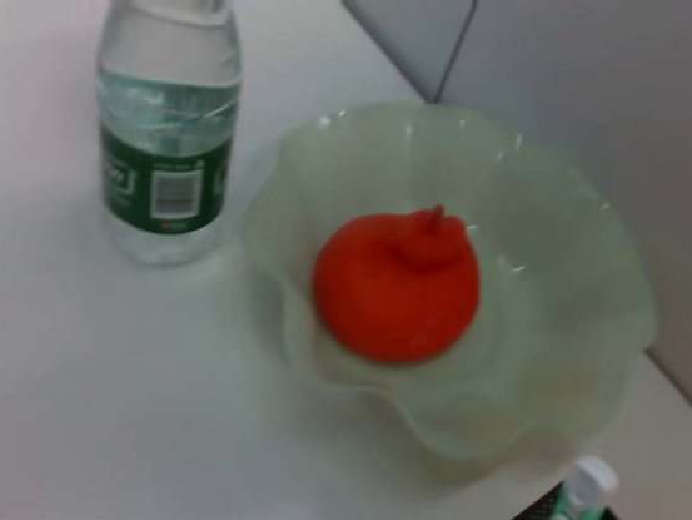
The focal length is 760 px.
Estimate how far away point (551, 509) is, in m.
0.259
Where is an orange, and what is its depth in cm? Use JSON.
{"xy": [397, 288], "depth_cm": 36.3}
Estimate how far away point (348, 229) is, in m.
0.378
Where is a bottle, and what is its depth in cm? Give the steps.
Pixel: (165, 139)
Opposite edges: (100, 132), (233, 132)
Apparent size = 233 - 100 = 133 px
Actual size ≈ 5.6 cm
Distance = focal length * actual size / apparent size = 760 * 5.6 / 133 = 32.0 cm
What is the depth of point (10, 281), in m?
0.364
